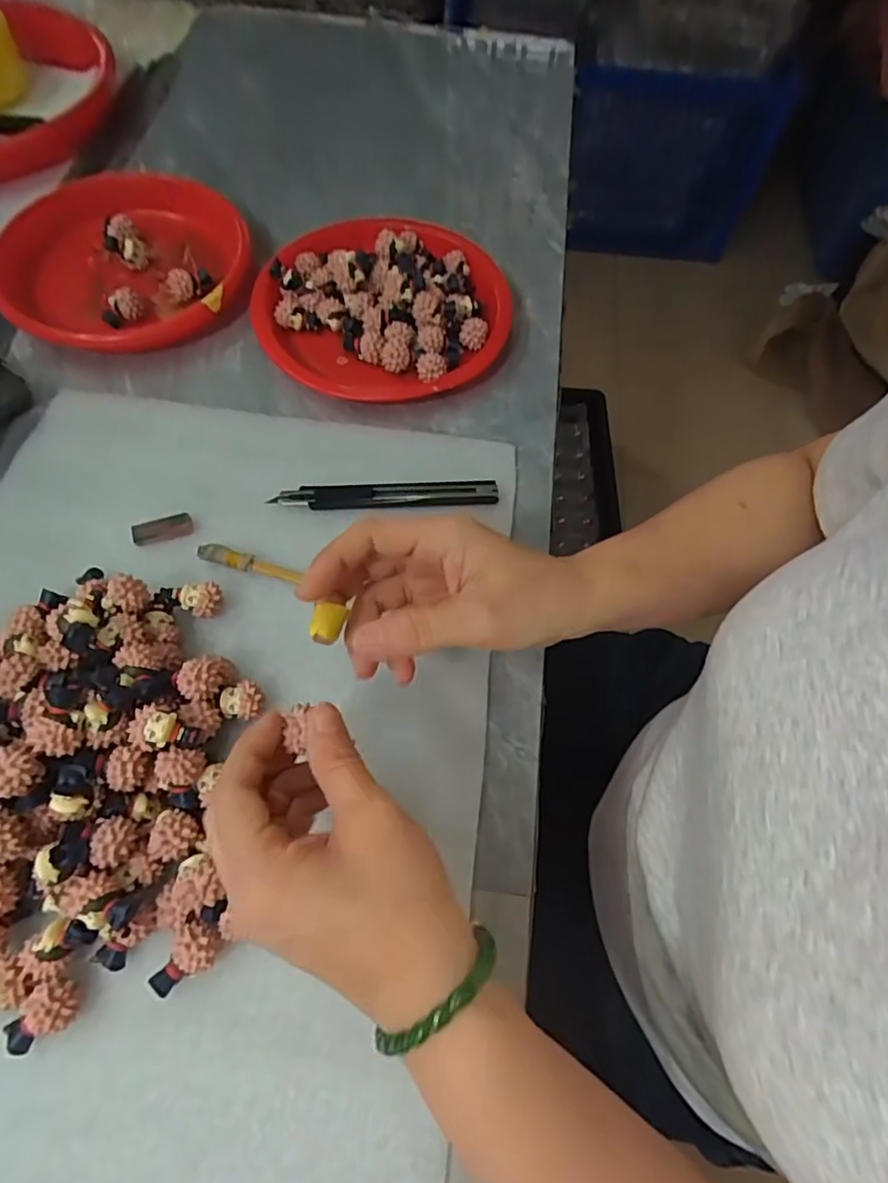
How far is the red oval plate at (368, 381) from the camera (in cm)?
42.5
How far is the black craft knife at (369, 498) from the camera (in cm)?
36.9
